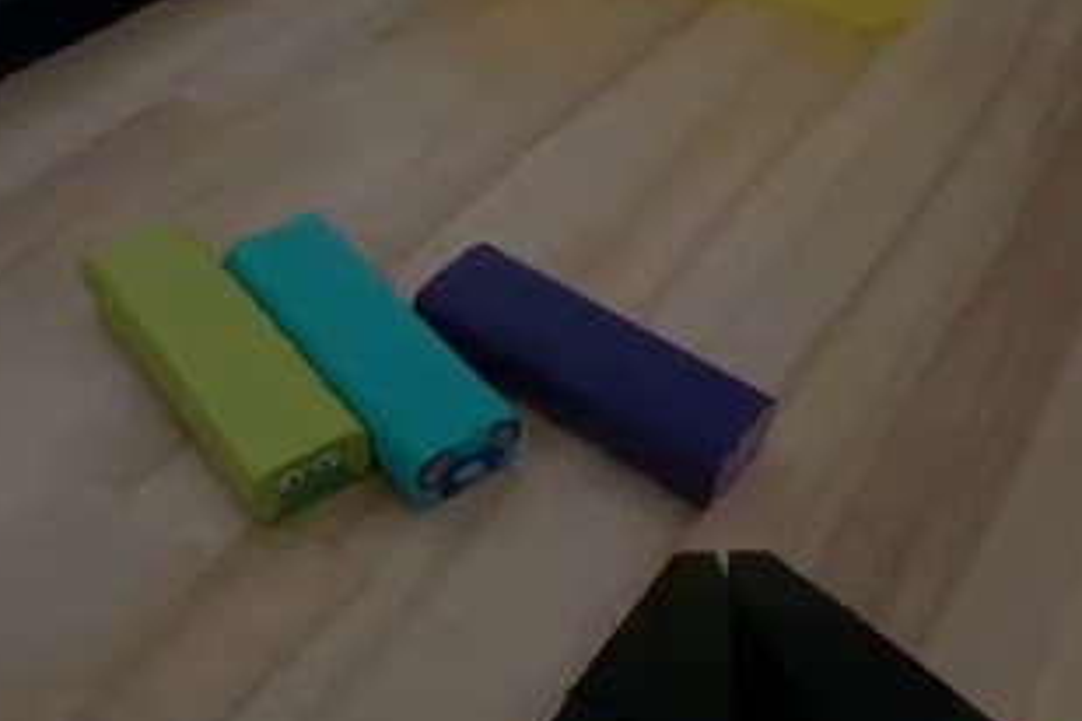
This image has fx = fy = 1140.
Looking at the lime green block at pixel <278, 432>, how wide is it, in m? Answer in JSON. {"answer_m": 0.025}
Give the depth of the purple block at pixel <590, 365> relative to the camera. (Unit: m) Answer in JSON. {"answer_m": 0.229}
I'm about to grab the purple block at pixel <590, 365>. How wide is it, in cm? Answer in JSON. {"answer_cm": 2.5}
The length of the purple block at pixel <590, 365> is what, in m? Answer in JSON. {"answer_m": 0.078}
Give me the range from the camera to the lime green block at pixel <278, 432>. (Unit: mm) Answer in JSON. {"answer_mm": 210}
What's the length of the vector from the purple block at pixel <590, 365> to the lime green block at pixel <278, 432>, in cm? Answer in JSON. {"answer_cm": 6.2}
